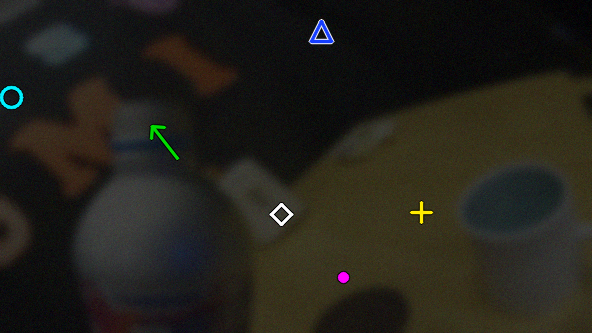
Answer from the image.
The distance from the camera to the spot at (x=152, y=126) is 90 mm.
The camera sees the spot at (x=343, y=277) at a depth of 276 mm.
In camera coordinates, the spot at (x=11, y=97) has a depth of 517 mm.
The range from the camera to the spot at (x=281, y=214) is 436 mm.
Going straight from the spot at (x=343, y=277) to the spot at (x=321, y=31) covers 660 mm.
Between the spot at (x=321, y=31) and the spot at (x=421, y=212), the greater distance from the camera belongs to the spot at (x=321, y=31).
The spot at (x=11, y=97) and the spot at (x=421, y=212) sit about 785 mm from each other.
